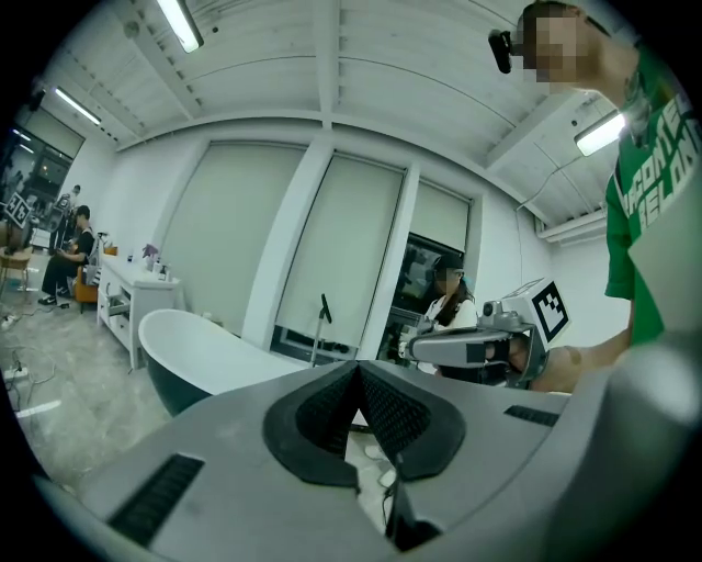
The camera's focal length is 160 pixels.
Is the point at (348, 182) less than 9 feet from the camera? Yes
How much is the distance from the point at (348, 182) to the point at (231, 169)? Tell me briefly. Just about 4.6 feet.
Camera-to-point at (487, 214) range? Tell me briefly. The point at (487, 214) sits about 4.6 feet away.
